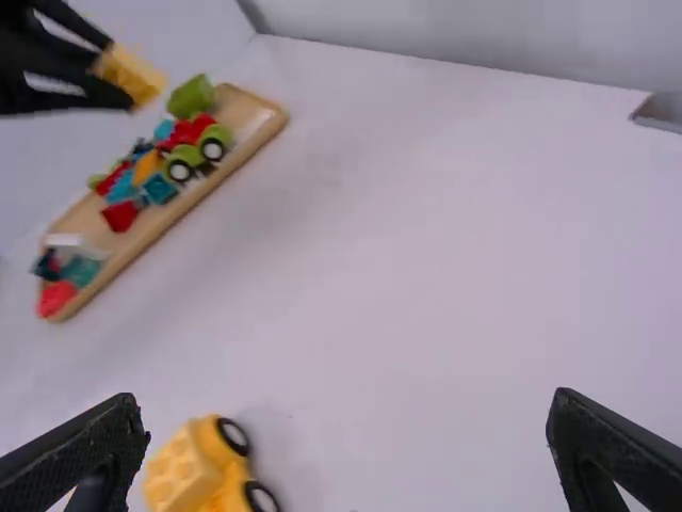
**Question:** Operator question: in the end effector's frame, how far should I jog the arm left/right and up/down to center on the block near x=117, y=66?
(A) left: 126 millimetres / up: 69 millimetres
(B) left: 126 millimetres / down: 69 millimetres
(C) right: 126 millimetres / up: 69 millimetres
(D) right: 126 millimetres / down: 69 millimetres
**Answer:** A

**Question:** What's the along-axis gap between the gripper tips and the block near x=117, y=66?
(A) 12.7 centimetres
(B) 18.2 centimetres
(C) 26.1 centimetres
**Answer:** B

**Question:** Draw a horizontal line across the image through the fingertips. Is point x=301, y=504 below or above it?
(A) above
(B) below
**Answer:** B

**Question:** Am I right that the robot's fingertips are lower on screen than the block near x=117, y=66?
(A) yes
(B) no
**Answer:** A

